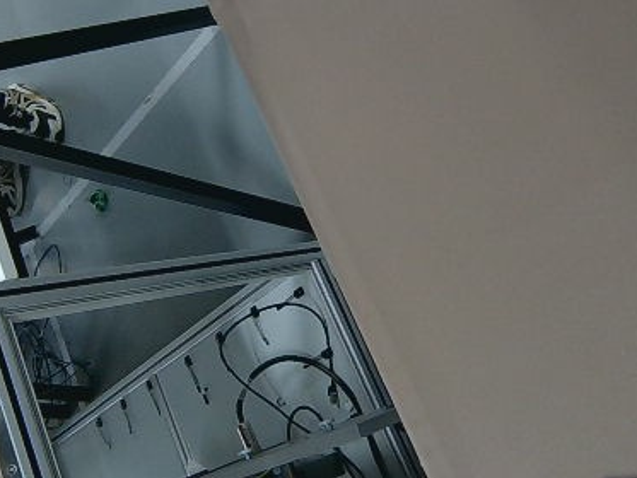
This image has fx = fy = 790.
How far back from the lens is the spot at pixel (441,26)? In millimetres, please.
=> 528 millimetres.
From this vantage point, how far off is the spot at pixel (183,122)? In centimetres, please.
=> 206 centimetres.
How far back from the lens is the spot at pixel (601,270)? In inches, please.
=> 18 inches.
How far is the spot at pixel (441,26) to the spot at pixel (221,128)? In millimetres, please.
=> 1485 millimetres.
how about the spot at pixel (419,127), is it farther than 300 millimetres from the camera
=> Yep.
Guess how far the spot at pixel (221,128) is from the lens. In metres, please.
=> 1.97 metres.
